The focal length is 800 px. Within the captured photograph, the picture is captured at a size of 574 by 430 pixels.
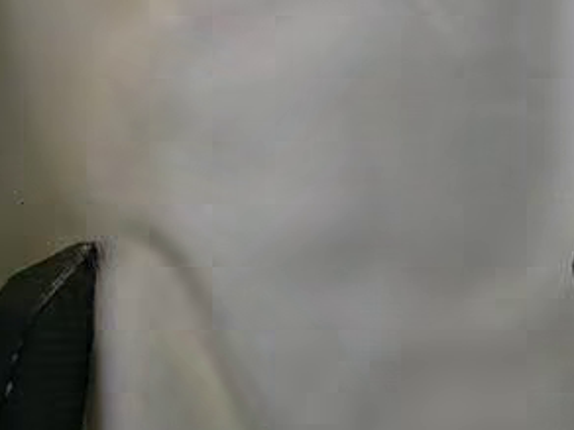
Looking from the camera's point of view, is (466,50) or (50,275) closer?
(50,275)

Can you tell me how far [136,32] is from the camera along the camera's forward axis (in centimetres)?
12.4

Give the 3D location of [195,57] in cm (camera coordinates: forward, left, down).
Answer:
(12.0, 1.4, -2.4)

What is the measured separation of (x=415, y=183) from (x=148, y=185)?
0.126ft

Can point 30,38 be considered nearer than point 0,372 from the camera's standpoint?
No

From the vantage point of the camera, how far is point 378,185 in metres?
0.112

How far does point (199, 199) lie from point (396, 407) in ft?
0.126

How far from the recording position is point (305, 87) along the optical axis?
0.385ft

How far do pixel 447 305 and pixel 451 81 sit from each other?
0.037 m

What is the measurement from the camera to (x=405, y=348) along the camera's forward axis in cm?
10.5

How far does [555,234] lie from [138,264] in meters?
0.062

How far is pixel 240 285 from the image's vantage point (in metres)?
0.107

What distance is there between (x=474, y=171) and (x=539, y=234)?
0.013 meters

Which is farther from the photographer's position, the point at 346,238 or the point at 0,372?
the point at 346,238

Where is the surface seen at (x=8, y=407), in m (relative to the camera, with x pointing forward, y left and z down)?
(0.076, 0.026, 0.018)

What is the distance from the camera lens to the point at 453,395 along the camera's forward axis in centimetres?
10.4

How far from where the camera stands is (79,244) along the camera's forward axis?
103mm

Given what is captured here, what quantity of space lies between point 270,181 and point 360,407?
0.033 m

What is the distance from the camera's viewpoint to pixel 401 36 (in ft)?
0.409

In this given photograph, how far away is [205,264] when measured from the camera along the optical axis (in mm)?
107

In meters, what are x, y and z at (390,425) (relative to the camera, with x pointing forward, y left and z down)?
(0.102, -0.013, 0.026)
